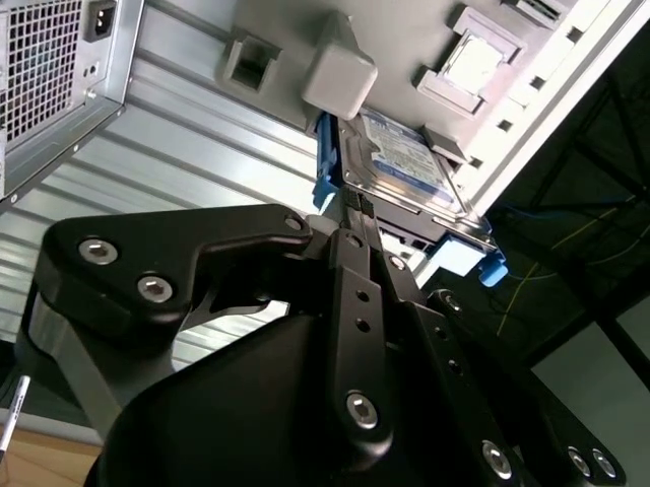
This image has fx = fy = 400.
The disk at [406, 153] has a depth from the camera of 0.278 m.
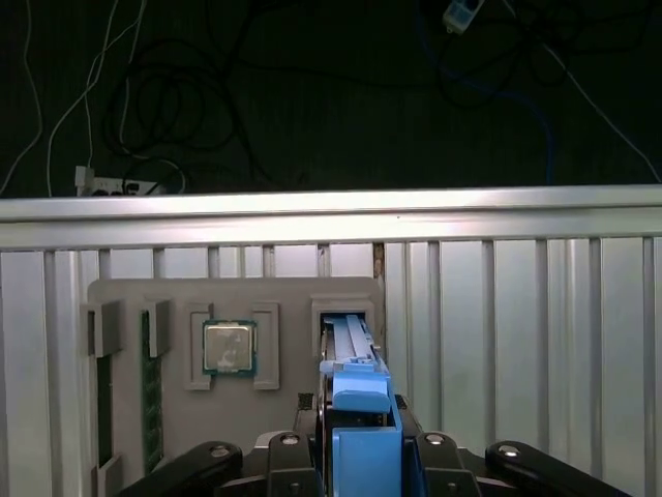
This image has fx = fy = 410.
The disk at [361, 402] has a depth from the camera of 0.128 m.
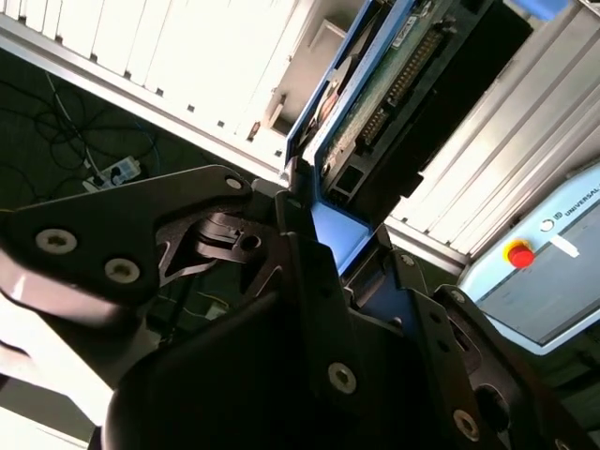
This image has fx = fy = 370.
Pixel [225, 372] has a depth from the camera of 0.065 m.
